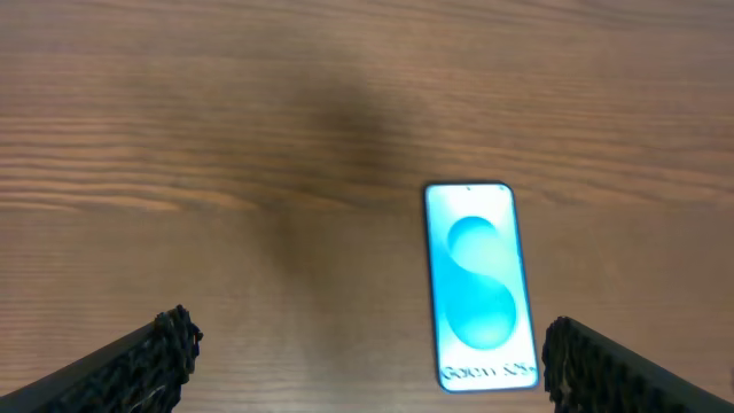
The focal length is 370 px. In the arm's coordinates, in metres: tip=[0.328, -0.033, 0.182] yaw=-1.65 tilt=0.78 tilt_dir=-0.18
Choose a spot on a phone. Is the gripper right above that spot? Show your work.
Phone: at (483, 320)
Where the gripper would land: (343, 334)
Error right in the picture: about 0.103 m
Error up in the picture: about 0.010 m
Picture right, in the arm's axes = (cos(yaw), sin(yaw)) = (cos(-1.65), sin(-1.65)) = (-0.079, -0.997)
Picture up, in the arm's axes = (-sin(yaw), cos(yaw)) = (0.997, -0.079)
Move = error right * picture right + error up * picture up = 0.103 * (-0.079, -0.997) + 0.010 * (0.997, -0.079) = (0.002, -0.103) m
Goal = tip + move = (0.328, -0.033) + (0.002, -0.103) = (0.330, -0.136) m
Distance to move = sqrt(0.002^2 + (-0.103)^2) = 0.103 m
Lined up (within 0.02 m)? 0.103 >= 0.02, so no
